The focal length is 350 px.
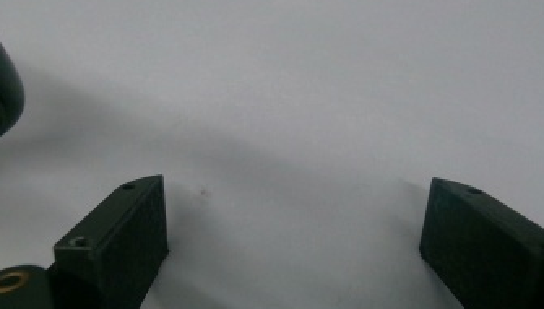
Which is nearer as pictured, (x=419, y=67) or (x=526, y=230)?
(x=526, y=230)

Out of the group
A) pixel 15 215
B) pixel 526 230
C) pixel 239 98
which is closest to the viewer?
pixel 526 230

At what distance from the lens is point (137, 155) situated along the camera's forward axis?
0.115 meters

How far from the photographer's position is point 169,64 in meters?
0.138

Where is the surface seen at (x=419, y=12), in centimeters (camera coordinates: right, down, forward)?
(6.4, -6.2, 15.9)

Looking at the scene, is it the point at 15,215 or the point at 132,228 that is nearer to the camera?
the point at 132,228

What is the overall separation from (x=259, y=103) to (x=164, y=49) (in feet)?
0.154

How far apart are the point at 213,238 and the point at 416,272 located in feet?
0.190

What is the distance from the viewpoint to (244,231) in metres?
0.103

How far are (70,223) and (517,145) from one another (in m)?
0.147

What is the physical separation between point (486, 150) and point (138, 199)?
0.366 feet

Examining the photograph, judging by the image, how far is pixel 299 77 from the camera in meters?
0.136

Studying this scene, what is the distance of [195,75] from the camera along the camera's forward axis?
0.443 feet

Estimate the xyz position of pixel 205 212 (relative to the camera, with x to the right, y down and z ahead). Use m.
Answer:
(-0.020, 0.018, 0.106)

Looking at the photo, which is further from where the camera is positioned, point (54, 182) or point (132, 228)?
point (54, 182)

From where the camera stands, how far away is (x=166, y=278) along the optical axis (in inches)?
3.73

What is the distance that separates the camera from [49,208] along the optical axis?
104mm

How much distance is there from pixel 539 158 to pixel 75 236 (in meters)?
0.138

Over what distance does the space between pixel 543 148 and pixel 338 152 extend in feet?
0.228

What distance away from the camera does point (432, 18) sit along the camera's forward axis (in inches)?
6.18

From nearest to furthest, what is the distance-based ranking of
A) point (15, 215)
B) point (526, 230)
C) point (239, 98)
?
point (526, 230), point (15, 215), point (239, 98)

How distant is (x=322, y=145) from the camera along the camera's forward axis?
12.0 cm

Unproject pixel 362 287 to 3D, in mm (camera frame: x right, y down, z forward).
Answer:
(25, 36, 95)
